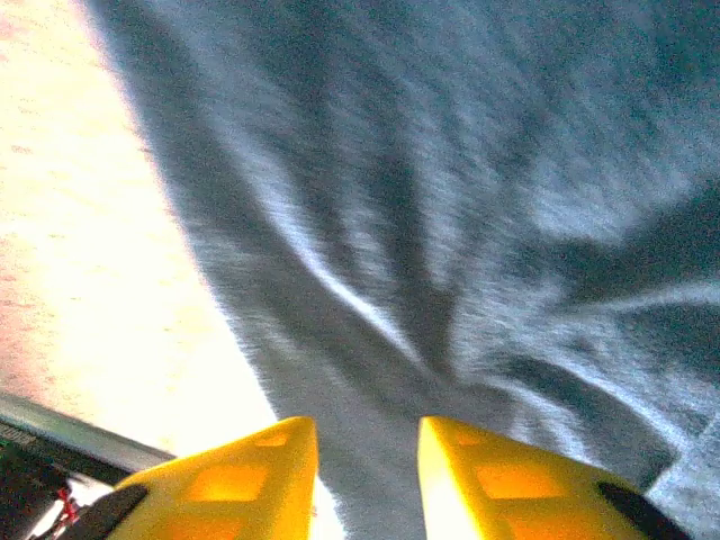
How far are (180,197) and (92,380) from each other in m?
0.131

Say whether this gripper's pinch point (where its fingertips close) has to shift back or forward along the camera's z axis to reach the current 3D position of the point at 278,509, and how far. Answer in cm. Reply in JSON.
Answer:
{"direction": "back", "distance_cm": 3.4}

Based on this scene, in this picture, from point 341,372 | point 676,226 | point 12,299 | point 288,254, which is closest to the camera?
point 676,226

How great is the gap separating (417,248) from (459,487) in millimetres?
39

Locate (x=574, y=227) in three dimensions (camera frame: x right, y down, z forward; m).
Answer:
(0.032, -0.007, 0.067)

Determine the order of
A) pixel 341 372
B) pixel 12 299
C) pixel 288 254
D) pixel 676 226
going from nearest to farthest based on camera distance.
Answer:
pixel 676 226
pixel 288 254
pixel 341 372
pixel 12 299

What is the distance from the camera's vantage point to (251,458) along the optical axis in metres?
0.072

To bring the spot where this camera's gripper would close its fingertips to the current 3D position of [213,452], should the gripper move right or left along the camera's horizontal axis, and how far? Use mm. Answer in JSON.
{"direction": "left", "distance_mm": 26}

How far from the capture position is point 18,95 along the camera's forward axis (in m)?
0.092

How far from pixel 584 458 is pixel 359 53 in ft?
0.322

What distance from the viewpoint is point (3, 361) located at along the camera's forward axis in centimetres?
20.8

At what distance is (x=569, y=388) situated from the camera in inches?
3.51

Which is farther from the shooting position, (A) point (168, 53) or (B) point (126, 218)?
(B) point (126, 218)

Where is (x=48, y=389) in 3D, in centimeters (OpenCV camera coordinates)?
(-15.2, 5.6, 21.1)

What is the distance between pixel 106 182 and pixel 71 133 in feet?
0.039

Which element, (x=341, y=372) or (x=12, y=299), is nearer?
(x=341, y=372)

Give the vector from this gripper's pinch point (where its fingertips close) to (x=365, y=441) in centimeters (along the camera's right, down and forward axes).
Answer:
(0.0, 1.6, 4.0)

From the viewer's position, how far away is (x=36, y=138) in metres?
0.099

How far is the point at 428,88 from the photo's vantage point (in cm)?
6.2

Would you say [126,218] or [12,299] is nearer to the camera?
[126,218]

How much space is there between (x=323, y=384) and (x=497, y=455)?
59 millimetres

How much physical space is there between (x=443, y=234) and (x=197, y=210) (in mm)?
53

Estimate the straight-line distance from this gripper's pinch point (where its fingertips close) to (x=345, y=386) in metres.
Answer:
0.026

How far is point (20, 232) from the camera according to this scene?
127 millimetres

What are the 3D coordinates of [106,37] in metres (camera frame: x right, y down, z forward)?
(-0.044, -0.041, 0.075)

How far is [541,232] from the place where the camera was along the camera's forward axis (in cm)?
6.9

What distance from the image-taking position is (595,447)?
0.097 metres
